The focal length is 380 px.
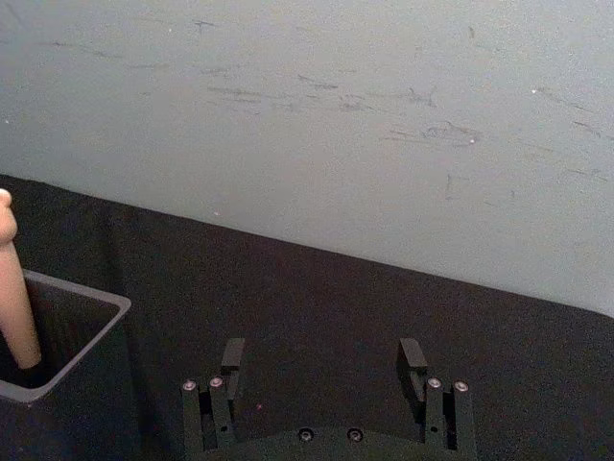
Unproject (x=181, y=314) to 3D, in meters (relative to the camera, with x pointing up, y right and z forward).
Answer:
(-0.073, -0.107, 0.329)

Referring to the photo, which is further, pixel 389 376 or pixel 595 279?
pixel 595 279

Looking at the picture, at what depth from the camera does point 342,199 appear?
423 millimetres

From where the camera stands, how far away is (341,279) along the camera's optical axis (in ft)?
1.312

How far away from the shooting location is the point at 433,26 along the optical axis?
324 mm

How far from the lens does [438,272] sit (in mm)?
440

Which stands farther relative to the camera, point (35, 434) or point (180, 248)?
point (180, 248)

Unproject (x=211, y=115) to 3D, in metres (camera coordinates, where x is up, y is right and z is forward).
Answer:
(0.126, -0.102, 0.413)

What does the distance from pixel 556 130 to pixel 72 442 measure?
411mm

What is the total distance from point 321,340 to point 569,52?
1.042 feet

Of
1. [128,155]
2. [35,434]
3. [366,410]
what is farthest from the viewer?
[128,155]

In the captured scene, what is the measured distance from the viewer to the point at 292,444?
99 millimetres

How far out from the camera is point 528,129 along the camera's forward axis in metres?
0.345

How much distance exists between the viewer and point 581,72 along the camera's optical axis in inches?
12.40

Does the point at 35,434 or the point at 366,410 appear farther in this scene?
the point at 366,410

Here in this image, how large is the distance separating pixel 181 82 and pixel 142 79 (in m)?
0.047

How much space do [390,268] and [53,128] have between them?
0.449 metres

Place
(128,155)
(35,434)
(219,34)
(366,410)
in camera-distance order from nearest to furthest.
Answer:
(35,434)
(366,410)
(219,34)
(128,155)

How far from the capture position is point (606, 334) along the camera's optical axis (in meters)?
0.381

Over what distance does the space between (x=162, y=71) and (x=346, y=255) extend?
0.286 m

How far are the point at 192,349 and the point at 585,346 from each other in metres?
0.367

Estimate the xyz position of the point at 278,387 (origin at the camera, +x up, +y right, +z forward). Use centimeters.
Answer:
(-11.7, -1.9, 28.1)

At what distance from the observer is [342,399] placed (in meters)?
0.280
